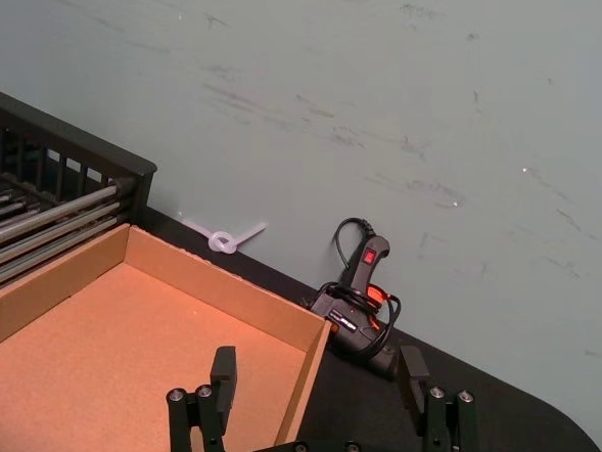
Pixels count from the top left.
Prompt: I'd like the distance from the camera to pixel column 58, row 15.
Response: 43.6 centimetres from the camera.

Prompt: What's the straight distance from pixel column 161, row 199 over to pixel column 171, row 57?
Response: About 15.4 centimetres, straight-line.

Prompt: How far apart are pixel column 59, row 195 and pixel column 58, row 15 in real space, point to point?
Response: 20.7 centimetres

